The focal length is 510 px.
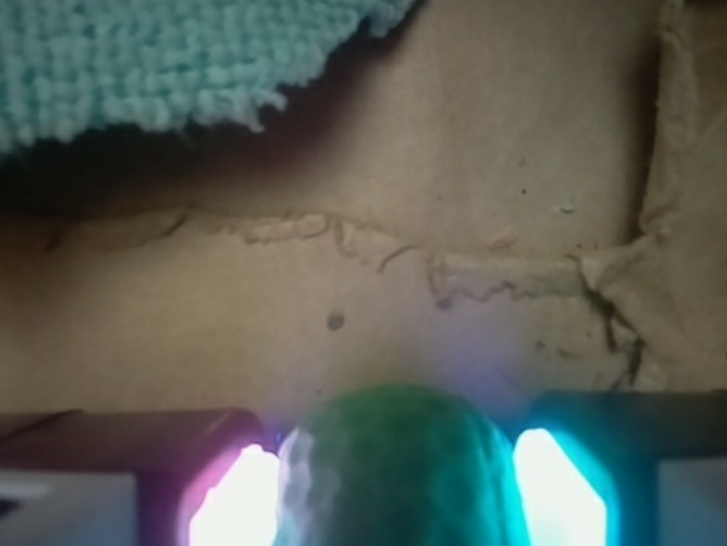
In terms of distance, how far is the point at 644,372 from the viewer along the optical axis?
0.223 feet

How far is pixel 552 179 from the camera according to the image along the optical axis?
0.221 feet

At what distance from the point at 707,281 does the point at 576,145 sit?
0.085 feet

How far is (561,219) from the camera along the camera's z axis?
0.068 metres

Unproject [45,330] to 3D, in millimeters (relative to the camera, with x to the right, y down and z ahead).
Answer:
(-43, 8, 68)

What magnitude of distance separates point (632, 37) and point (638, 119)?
11mm

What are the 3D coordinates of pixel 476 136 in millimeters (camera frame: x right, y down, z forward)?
(15, -18, 67)

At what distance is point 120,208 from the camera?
6.6 cm

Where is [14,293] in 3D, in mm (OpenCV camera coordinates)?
(-47, 3, 67)

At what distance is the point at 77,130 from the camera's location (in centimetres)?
4.4

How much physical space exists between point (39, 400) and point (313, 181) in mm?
48

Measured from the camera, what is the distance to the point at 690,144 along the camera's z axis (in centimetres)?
6.2

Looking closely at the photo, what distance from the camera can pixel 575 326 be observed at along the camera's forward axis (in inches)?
2.71

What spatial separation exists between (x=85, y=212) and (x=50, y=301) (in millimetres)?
13

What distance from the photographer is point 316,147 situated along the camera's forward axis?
0.218 feet

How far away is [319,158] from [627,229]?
1.69 inches

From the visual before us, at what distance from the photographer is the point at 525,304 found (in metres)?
0.069
